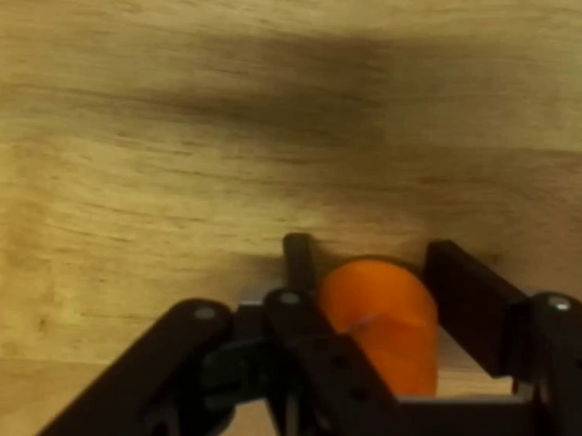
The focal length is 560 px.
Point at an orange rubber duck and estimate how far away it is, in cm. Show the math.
Position in the image: (379, 302)
Opposite edges: (341, 265), (437, 370)
Size in pixels = sqrt((437 - 341)^2 + (370 - 265)^2) = 142 px
Actual size: about 3.7 cm
Distance = focal length * actual size / size in pixels = 560 * 3.7 / 142 = 14.6 cm
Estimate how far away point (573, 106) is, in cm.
15.2
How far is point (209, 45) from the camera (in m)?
0.16
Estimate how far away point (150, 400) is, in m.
0.09
